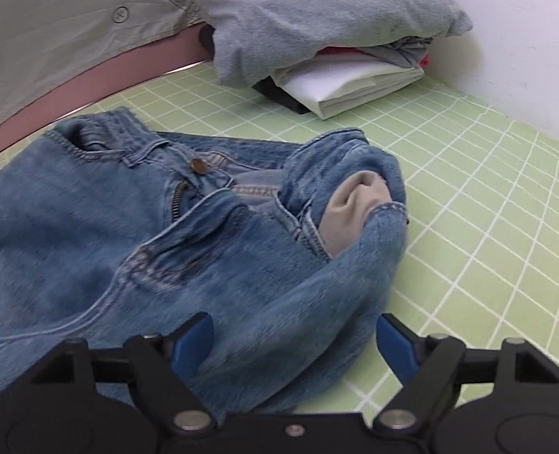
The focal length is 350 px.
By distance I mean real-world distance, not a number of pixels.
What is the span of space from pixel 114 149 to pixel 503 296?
0.338 meters

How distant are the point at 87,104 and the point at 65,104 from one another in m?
0.035

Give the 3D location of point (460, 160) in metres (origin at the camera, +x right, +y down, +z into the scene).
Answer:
(0.206, -0.077, 0.358)

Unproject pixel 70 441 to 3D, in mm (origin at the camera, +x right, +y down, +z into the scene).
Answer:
(-36, 36, 44)

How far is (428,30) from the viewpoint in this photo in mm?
362

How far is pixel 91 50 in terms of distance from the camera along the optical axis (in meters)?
0.407

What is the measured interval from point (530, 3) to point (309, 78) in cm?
37.4

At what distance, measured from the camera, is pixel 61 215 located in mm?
216

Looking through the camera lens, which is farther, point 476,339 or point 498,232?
point 498,232

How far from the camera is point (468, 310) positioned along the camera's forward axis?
0.219 meters

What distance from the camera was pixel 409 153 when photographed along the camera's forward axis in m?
0.358

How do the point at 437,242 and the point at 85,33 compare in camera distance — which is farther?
the point at 85,33

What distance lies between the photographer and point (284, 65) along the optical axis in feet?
1.152

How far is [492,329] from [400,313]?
7.2cm

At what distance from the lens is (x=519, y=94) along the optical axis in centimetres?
43.5

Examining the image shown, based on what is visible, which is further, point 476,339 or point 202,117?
point 202,117

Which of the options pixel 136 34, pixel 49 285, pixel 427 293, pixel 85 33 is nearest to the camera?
pixel 49 285

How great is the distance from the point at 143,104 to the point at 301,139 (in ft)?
0.742

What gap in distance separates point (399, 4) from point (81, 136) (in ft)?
1.192

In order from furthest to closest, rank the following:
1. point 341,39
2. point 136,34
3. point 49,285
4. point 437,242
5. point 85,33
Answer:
point 136,34 → point 85,33 → point 341,39 → point 437,242 → point 49,285

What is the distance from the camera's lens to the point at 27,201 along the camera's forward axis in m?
0.209

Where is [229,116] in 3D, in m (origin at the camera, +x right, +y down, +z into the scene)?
(-0.060, -0.130, 0.398)

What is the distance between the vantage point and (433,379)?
67 millimetres
